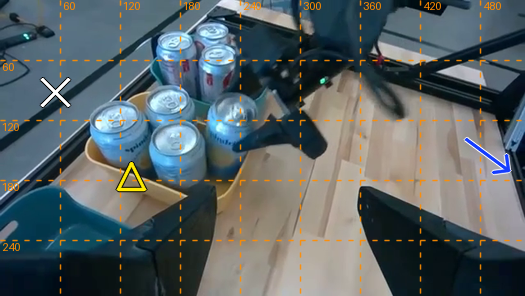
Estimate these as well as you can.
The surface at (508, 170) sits 510 mm from the camera.
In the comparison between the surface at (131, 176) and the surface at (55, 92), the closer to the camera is the surface at (131, 176).
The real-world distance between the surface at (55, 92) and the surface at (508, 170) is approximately 2161 mm.
